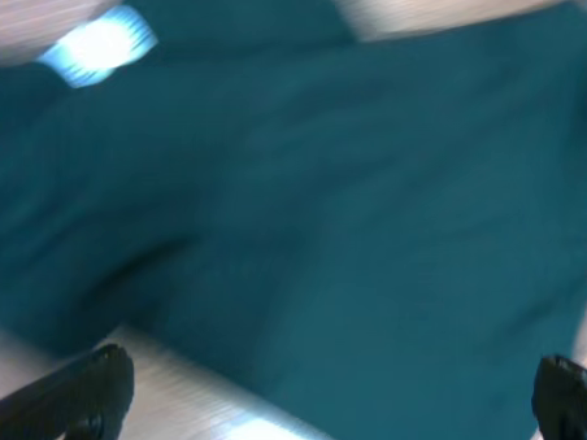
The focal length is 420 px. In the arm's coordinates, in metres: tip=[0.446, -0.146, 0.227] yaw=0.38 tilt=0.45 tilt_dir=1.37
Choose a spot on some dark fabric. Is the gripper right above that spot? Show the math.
Dark fabric: at (327, 204)
Spot straight below the gripper: (259, 238)
Gap right in the picture ≈ 0.053 m
Gap up in the picture ≈ 0.024 m
Picture right, in the arm's axes = (cos(yaw), sin(yaw)) = (cos(0.38), sin(0.38)) = (0.929, 0.371)
Picture up, in the arm's axes = (-sin(yaw), cos(yaw)) = (-0.371, 0.929)
Move = gap right · picture right + gap up · picture up = 0.053 · (0.929, 0.371) + 0.024 · (-0.371, 0.929) = (0.040, 0.042) m
Goal = tip + move = (0.446, -0.146) + (0.040, 0.042) = (0.486, -0.104) m
Length of the move = √(0.040² + 0.042²) = 0.058 m
Lined up (within 0.02 m)? 0.058 ≥ 0.02, so no
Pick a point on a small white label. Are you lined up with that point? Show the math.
Small white label: at (108, 43)
Spot straight below the gripper: (259, 238)
Gap right in the picture ≈ -0.099 m
Gap up in the picture ≈ 0.133 m
Picture right, in the arm's axes = (cos(yaw), sin(yaw)) = (cos(0.38), sin(0.38)) = (0.929, 0.371)
Picture up, in the arm's axes = (-sin(yaw), cos(yaw)) = (-0.371, 0.929)
Move = gap right · picture right + gap up · picture up = -0.099 · (0.929, 0.371) + 0.133 · (-0.371, 0.929) = (-0.141, 0.087) m
Goal = tip + move = (0.446, -0.146) + (-0.141, 0.087) = (0.305, -0.059) m
Length of the move = √((-0.141)² + 0.087²) = 0.166 m
Lined up (within 0.02 m)? 0.166 ≥ 0.02, so no
